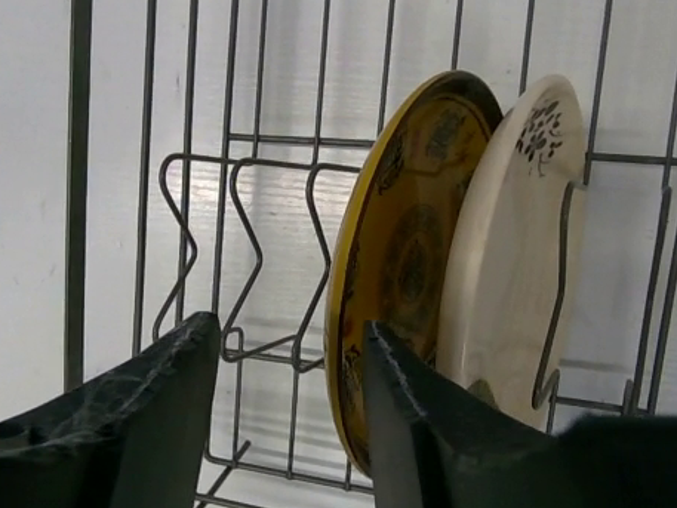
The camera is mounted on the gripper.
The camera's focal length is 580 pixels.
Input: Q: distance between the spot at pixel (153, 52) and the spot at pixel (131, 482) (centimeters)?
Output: 27.7cm.
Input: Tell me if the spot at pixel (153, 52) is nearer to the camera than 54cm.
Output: Yes.
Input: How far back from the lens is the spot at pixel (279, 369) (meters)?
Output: 0.312m.
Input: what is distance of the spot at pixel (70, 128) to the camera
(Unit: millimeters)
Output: 318mm.
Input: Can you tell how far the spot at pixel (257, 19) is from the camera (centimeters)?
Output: 29.7cm.
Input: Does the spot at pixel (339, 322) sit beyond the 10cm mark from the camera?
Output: Yes.
